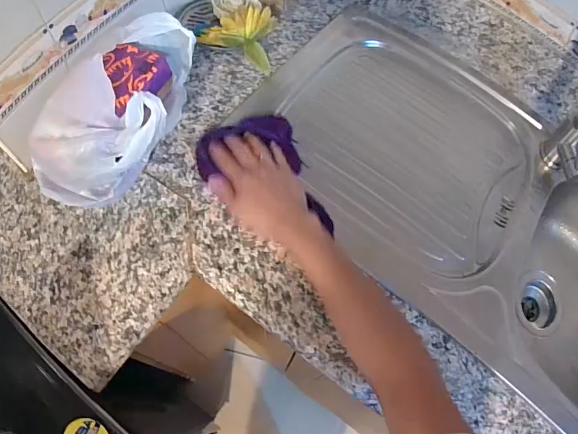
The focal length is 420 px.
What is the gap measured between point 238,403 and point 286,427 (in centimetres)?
16.2

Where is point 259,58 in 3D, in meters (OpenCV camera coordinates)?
(-0.037, -0.248, 0.620)

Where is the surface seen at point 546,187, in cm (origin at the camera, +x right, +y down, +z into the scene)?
(41.1, -6.1, 57.3)

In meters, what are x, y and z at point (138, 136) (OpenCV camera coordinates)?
(-0.145, -0.083, 0.391)

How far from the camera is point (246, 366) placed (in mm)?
1195

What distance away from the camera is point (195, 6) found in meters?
0.649

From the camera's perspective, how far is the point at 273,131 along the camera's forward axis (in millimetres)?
535

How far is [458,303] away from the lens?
0.484 meters

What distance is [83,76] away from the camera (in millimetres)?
433

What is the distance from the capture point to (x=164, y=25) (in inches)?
17.82

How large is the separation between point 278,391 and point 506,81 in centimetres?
99.7

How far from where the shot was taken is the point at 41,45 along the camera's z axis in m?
0.439

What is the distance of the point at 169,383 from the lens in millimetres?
1069

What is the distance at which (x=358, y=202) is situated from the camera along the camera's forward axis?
54.9 cm
